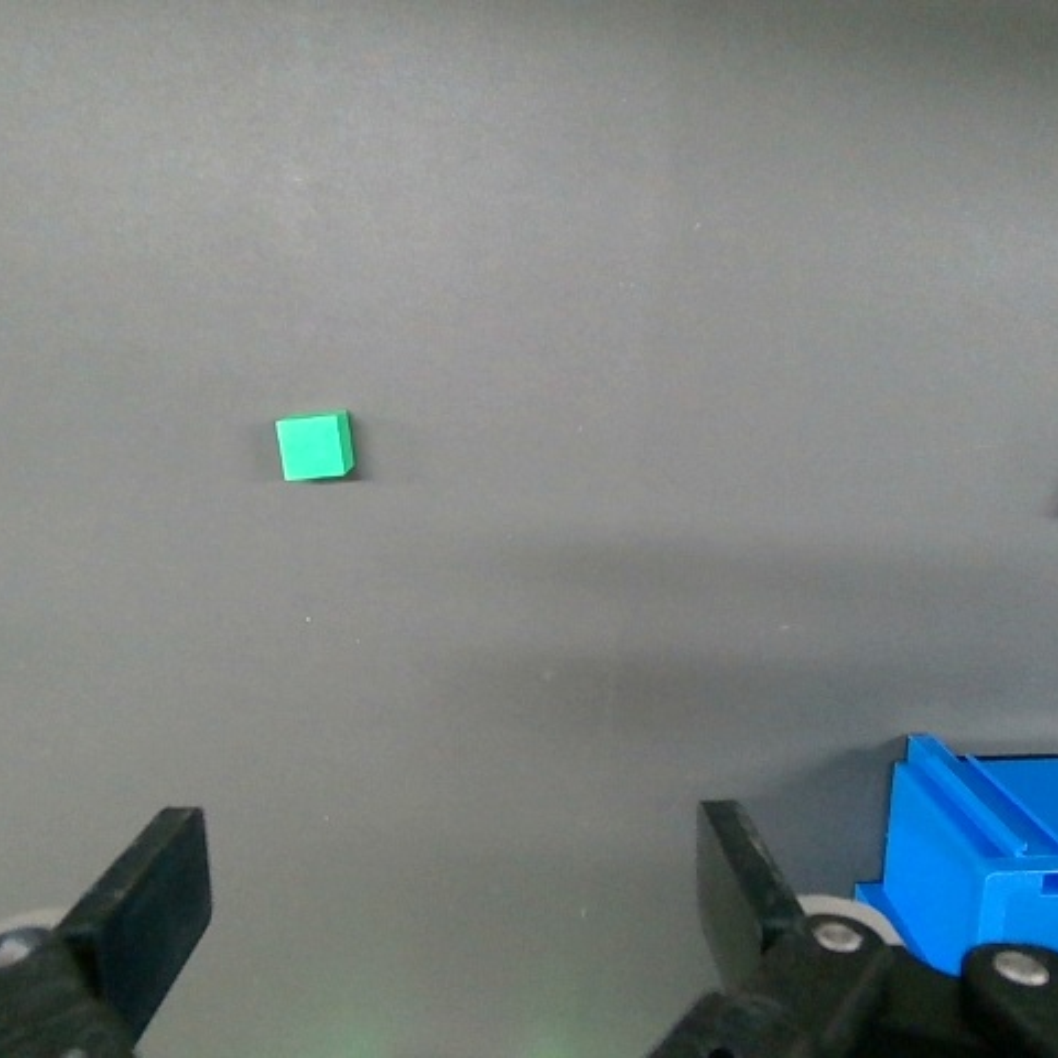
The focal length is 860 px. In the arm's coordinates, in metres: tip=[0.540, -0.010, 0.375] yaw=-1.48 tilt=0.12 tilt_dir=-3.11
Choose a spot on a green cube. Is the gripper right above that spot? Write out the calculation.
Green cube: pixel (314, 441)
Spot straight below the gripper: (496, 510)
Error right in the image ≈ -0.104 m
Error up in the image ≈ 0.049 m
Image right, in the arm's axes = (cos(yaw), sin(yaw)) = (cos(-1.48), sin(-1.48)) = (0.091, -0.996)
Image up, in the arm's axes = (-sin(yaw), cos(yaw)) = (0.996, 0.091)
Move = error right × image right + error up × image up = -0.104 × (0.091, -0.996) + 0.049 × (0.996, 0.091) = (0.039, 0.108) m
Target = tip + move = (0.540, -0.010) + (0.039, 0.108) = (0.579, 0.098) m
Distance to move = √(0.039² + 0.108²) = 0.115 m
Lined up (within 0.02 m)? 0.115 ≥ 0.02, so no
